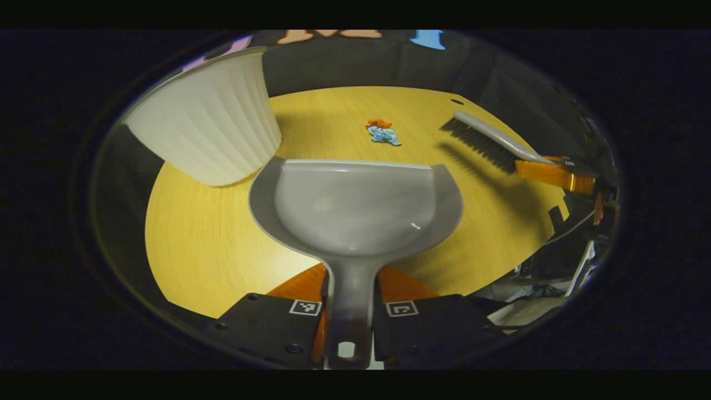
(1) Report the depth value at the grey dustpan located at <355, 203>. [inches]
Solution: Approximately 7.2 in
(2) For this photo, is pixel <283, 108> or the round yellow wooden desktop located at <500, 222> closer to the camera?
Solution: The round yellow wooden desktop located at <500, 222>
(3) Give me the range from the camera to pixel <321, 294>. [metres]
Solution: Approximately 0.089 m
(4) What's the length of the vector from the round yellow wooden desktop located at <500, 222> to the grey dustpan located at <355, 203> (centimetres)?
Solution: Approximately 23.7 cm
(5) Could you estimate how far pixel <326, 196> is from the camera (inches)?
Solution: Approximately 7.3 in
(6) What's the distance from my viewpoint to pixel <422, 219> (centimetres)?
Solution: Approximately 17.1 cm
